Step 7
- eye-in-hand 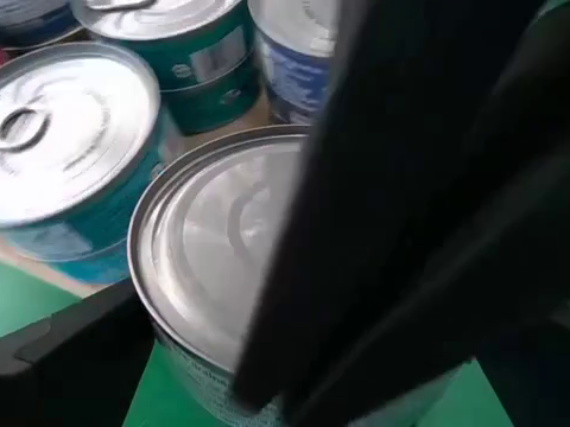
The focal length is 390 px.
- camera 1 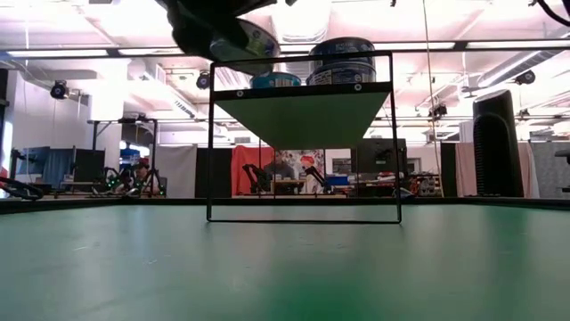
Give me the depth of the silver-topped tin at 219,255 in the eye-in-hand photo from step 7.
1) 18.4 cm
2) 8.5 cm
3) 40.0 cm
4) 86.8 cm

2)

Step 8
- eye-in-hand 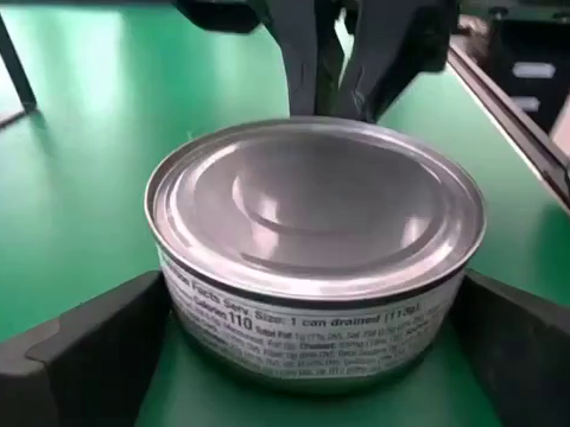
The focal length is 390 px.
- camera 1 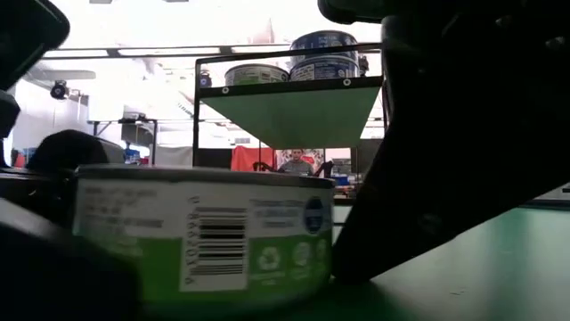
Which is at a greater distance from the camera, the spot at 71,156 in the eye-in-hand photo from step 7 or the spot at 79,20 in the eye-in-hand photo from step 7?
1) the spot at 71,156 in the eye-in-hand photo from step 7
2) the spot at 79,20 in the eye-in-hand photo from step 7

2)

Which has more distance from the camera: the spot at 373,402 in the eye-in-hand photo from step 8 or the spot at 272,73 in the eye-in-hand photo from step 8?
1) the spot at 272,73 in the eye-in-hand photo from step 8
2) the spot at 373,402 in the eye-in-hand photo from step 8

1)

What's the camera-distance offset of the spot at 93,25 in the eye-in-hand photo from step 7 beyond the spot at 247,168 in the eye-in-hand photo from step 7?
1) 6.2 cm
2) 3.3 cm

1)

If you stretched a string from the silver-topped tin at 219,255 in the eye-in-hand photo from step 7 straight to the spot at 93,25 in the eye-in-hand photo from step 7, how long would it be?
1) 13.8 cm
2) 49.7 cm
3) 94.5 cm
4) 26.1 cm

1)

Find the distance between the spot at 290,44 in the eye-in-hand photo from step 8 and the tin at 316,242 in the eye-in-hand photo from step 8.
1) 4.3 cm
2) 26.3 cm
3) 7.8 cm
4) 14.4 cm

3)

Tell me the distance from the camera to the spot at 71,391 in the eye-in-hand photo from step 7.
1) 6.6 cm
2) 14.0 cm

1)

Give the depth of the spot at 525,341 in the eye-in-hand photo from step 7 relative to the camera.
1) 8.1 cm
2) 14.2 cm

1)

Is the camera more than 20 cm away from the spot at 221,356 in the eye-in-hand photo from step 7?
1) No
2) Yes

1)

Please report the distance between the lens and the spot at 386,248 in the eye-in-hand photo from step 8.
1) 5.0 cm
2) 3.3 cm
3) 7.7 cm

3)

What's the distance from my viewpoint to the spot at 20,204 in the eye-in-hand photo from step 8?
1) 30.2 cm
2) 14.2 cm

2)

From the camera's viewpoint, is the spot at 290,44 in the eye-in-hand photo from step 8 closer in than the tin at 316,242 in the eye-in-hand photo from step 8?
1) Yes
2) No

2)

